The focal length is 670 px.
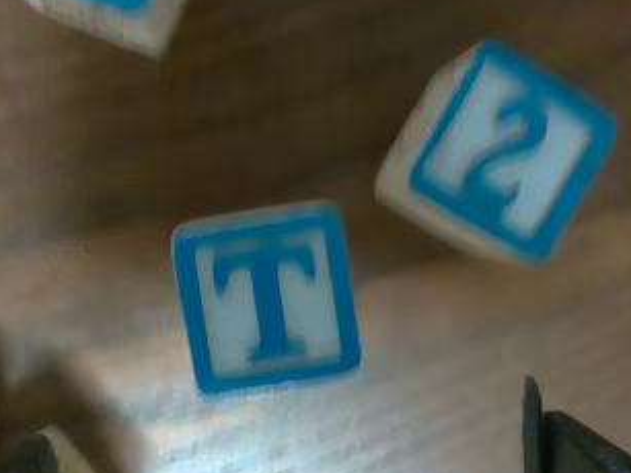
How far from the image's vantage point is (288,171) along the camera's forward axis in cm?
14.8

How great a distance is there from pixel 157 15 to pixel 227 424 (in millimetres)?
88

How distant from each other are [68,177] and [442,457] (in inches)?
4.15

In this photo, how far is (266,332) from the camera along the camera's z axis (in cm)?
11.7

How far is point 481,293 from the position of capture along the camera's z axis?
0.155 metres

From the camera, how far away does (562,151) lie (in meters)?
0.123

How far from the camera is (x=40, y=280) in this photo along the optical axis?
0.142 metres

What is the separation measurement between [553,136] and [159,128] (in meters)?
0.080

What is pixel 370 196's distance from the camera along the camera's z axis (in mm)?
151

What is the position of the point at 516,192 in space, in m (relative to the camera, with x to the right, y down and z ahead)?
(0.036, -0.008, 0.122)

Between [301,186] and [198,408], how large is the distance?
0.179 feet

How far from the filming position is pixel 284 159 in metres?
0.148

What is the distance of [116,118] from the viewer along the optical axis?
0.469ft

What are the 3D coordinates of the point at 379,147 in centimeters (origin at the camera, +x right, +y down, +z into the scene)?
(1.4, -2.0, 15.0)

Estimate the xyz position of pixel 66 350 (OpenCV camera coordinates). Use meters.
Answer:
(-0.055, 0.025, 0.143)

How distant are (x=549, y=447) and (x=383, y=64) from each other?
88 mm

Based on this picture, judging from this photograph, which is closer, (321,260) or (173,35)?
(321,260)

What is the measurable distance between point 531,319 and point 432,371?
0.026 meters

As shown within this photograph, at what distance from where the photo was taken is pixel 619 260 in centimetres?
15.9

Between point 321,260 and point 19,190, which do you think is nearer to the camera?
point 321,260

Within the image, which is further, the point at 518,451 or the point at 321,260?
the point at 518,451
